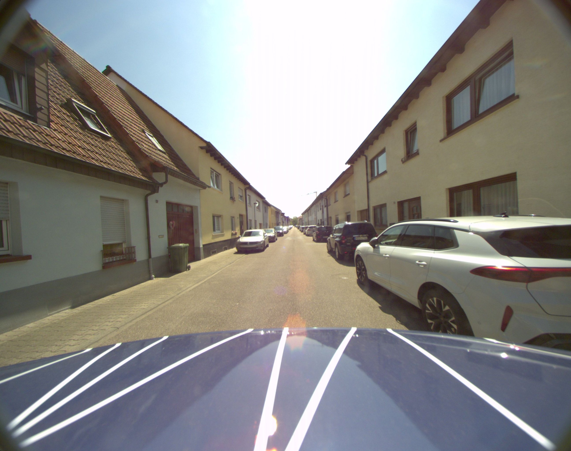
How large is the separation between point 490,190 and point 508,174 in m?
0.68

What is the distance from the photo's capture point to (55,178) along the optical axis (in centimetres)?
422

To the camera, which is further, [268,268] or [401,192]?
[401,192]

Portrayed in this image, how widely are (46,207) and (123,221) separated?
1.94 meters

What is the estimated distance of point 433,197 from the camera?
6.82 meters

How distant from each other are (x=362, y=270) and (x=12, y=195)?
702 cm

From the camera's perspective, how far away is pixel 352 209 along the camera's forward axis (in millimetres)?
16600

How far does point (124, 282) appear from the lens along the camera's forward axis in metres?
5.70

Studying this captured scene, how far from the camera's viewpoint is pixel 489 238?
2.25m

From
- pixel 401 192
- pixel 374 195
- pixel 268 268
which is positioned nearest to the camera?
pixel 268 268

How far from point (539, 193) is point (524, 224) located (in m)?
0.66

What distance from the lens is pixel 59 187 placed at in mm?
4293

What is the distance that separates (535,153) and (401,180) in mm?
4961

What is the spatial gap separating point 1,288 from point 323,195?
26199 mm

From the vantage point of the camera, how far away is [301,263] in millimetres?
8869

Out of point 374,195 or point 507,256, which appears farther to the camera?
point 374,195

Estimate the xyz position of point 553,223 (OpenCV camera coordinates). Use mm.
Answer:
(4936, -76, 3713)

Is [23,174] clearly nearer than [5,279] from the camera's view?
No

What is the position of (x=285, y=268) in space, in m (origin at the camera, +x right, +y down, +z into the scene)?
(-0.03, 1.63, 8.05)

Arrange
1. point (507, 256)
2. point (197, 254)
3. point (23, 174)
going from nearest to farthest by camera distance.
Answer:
point (507, 256), point (23, 174), point (197, 254)

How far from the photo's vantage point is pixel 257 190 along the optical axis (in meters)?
25.8

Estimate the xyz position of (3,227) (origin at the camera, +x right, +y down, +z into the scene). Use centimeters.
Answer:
(-501, -1, 355)

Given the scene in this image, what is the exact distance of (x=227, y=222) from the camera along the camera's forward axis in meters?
14.8
